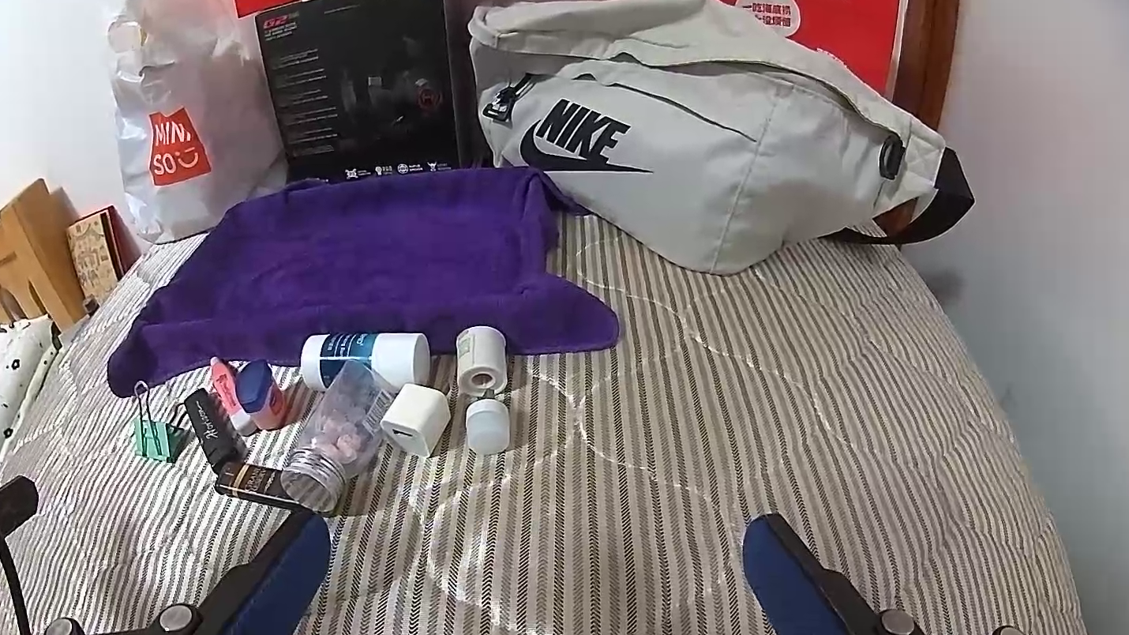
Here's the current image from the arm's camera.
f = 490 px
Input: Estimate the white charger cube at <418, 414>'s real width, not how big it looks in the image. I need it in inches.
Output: Approximately 1.2in.
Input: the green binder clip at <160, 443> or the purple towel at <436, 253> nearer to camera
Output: The green binder clip.
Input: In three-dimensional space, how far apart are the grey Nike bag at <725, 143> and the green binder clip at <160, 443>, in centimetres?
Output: Approximately 43.3cm.
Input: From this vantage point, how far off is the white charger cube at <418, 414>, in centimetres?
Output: Approximately 24.8cm.
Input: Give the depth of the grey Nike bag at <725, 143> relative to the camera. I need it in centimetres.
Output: Approximately 28.3cm.
